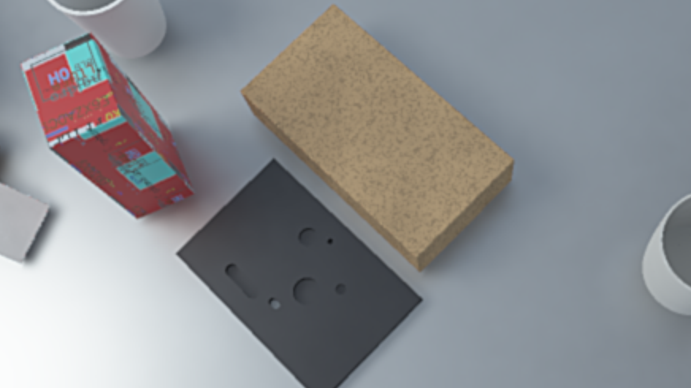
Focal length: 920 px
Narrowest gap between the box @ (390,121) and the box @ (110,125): 2.8 inches
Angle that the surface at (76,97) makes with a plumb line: 90 degrees
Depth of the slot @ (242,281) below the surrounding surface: 0.2 inches
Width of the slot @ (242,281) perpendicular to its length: 0.4 inches
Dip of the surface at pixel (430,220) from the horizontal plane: 0 degrees
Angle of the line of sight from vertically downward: 19 degrees
